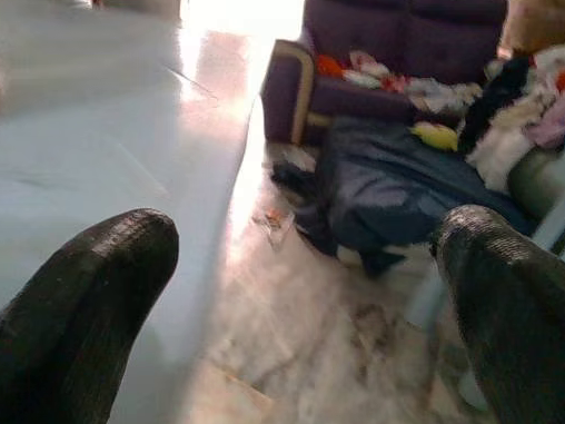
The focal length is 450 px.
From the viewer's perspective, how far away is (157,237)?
93 mm

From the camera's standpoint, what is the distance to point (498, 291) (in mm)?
80

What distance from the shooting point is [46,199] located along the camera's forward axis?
185 mm

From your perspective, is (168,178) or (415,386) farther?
(415,386)

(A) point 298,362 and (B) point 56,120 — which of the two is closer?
(B) point 56,120

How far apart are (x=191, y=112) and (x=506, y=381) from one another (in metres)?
0.297

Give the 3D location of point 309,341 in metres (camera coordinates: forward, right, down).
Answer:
(1.030, 0.061, 0.295)

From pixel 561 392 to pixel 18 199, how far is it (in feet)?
0.626

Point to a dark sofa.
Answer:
[394,25]

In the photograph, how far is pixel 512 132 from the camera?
1395 mm

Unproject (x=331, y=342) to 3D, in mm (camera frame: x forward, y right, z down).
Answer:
(1040, 112, 299)

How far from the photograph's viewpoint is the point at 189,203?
21.3 cm

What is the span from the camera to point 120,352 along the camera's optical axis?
7.6 cm

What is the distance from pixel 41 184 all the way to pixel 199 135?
121 millimetres

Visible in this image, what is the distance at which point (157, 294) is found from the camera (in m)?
0.094

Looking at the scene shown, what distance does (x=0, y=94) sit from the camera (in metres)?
0.287

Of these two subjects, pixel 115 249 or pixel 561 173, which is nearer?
pixel 115 249

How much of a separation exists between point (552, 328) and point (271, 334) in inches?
39.10
